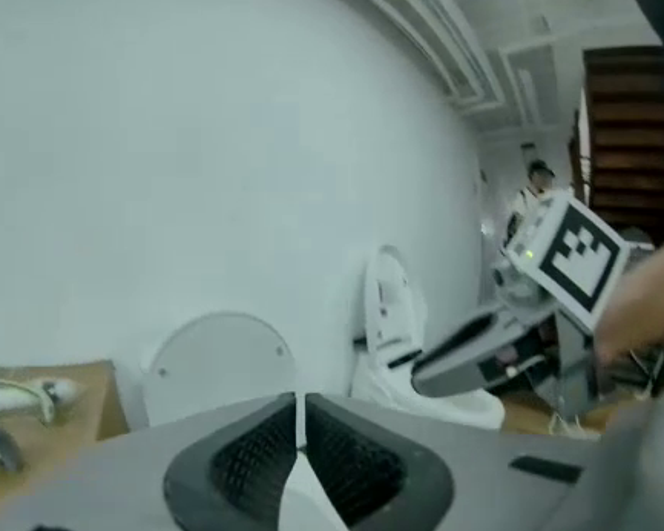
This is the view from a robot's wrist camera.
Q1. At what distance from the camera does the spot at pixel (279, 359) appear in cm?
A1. about 55.9 cm

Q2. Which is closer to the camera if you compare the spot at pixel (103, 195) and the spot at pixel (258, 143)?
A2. the spot at pixel (103, 195)

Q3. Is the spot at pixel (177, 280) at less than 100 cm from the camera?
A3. yes

